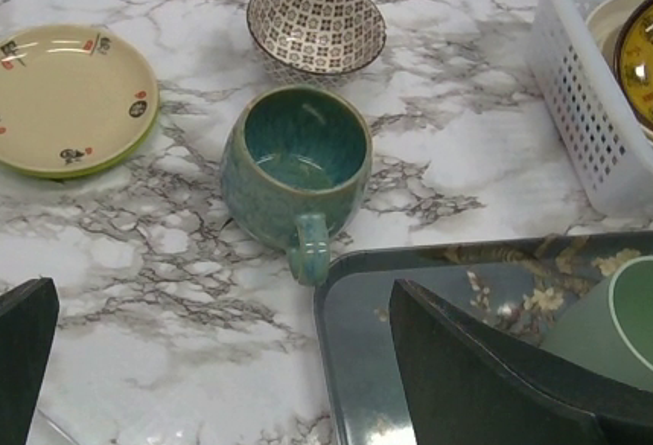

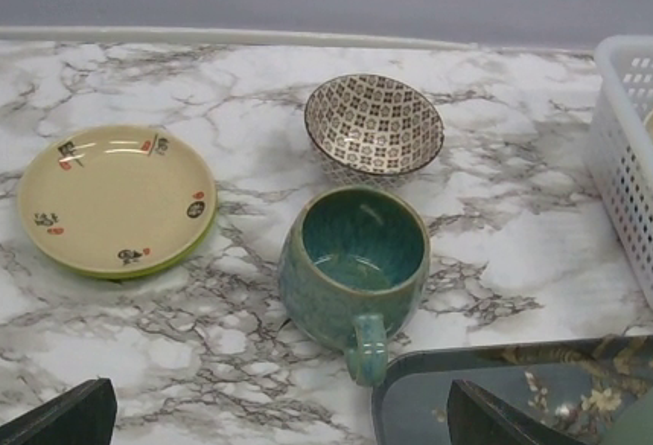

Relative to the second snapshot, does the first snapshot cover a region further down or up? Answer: down
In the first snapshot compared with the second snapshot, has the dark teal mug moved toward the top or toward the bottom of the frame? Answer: toward the top
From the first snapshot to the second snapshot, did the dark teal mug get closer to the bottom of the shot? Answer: yes
